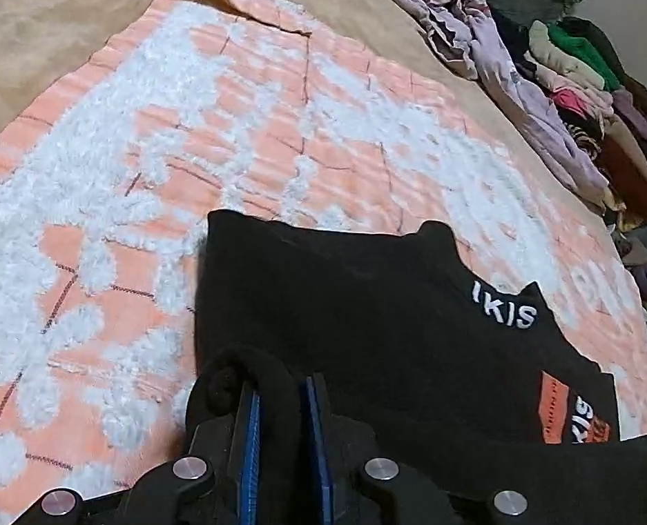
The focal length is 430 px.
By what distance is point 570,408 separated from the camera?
0.27m

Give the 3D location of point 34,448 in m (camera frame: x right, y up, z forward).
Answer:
(-0.094, -0.061, 0.107)

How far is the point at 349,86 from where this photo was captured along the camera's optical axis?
39.4cm

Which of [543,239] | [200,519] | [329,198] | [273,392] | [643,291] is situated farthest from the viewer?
[643,291]

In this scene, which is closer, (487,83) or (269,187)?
(269,187)

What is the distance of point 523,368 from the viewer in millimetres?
259

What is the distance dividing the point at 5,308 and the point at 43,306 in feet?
0.05

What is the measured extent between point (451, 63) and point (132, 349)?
785 mm

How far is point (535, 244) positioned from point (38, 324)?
47.5 centimetres

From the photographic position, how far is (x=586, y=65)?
4.471ft

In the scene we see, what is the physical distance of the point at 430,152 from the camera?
407mm

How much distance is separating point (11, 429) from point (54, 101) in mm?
171

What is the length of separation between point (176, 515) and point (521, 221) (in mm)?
483

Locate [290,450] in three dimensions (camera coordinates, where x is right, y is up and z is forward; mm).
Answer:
(-8, -46, 97)

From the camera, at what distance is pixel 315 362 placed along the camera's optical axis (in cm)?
16.5

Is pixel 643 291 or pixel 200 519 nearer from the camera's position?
pixel 200 519

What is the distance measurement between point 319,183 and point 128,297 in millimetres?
148

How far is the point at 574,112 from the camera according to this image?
4.573 feet

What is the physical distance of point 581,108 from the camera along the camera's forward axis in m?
1.39

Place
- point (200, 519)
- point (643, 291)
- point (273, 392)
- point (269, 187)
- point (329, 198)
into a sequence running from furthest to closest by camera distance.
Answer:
point (643, 291), point (329, 198), point (269, 187), point (273, 392), point (200, 519)

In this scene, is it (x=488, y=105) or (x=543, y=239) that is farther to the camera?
(x=488, y=105)

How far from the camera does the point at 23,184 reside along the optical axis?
15.2 cm

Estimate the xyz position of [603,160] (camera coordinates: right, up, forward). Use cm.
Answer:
(121.3, 44.5, 149.9)
